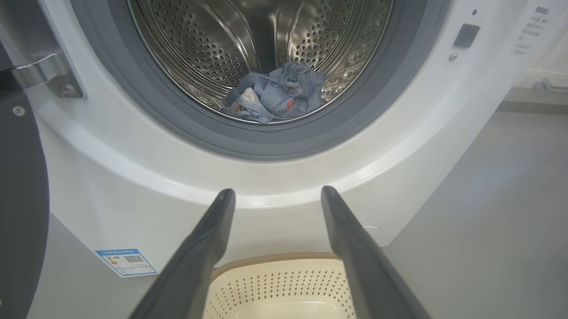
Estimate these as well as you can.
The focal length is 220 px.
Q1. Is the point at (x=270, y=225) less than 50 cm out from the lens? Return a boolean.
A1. True

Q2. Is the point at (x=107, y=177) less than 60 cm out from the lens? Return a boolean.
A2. True

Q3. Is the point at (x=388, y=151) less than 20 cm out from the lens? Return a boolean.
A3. False

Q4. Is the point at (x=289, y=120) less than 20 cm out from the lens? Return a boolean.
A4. False

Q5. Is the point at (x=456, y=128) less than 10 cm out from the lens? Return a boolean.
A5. False

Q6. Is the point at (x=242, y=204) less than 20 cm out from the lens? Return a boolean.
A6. False

